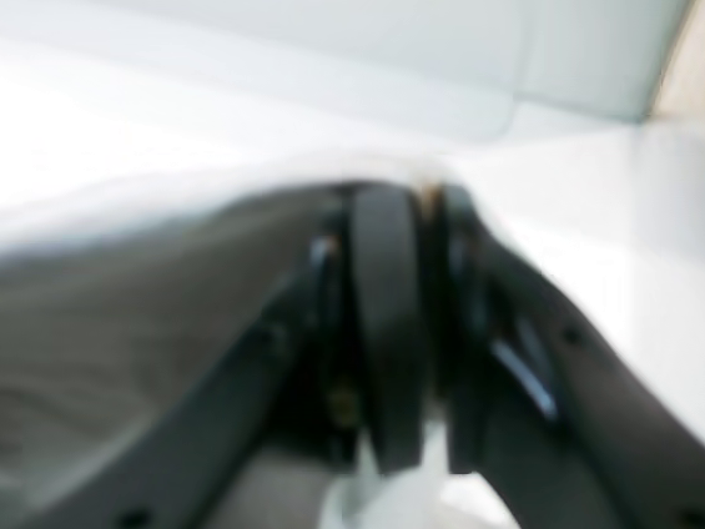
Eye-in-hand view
* **the spot at [548, 200] depth:** 48.4 centimetres
* **the spot at [617, 100] distance from viewpoint:** 49.4 centimetres
* **the spot at [689, 461] distance from lens:** 6.1 centimetres
* **distance from camera to the spot at [701, 96]:** 54.6 centimetres
* **farthest of the spot at [703, 14] and the spot at [311, 102]:** the spot at [703, 14]
* **spatial distance the spot at [629, 467] to the spot at [617, 100]:** 48.8 centimetres
* **direct distance the spot at [548, 200]–the spot at [311, 102]:** 19.1 centimetres
* **estimated depth of the spot at [629, 467]:** 6.0 centimetres
